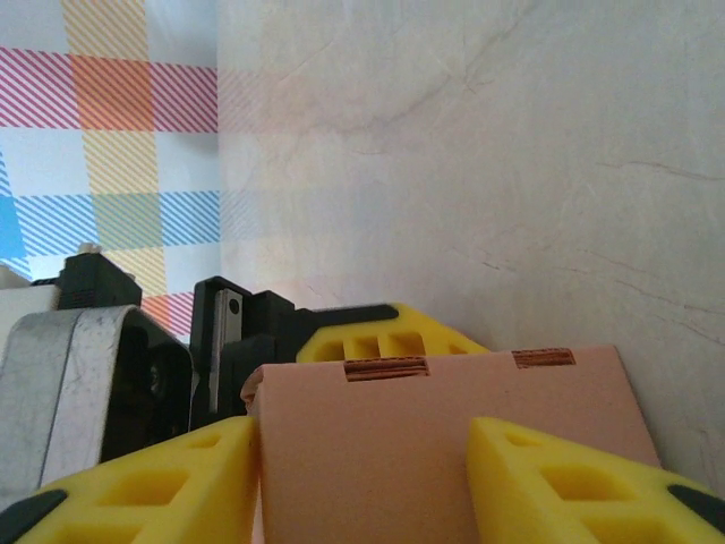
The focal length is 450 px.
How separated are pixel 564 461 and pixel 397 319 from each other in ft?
0.249

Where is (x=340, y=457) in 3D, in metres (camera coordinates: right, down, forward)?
(-0.003, 0.037, 0.089)

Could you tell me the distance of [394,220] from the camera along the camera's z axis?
22.5 cm

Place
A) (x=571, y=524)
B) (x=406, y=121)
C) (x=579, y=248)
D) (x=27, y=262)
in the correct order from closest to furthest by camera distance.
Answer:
1. (x=571, y=524)
2. (x=579, y=248)
3. (x=406, y=121)
4. (x=27, y=262)

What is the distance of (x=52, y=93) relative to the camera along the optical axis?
0.536 metres

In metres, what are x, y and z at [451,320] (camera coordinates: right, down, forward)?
(0.041, 0.020, 0.193)

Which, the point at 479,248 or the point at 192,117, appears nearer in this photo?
the point at 479,248

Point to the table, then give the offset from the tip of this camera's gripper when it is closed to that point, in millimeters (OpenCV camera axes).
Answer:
(510, 147), offset (51, -78, 61)

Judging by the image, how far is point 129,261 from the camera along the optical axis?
67.2 centimetres

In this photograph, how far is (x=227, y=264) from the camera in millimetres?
633

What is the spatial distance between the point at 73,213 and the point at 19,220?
61mm

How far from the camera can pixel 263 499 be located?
0.084 meters

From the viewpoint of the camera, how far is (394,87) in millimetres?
212

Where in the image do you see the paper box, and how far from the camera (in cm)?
(544,397), 11.0 cm

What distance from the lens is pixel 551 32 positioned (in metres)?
0.135

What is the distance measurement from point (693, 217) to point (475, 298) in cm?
8.3

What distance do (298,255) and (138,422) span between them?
26.8 cm

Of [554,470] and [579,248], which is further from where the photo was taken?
[579,248]

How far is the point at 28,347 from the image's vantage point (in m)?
0.085

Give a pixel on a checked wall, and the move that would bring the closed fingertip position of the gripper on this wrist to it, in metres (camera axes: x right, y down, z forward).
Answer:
(113, 136), offset (-0.325, -0.217, 0.494)
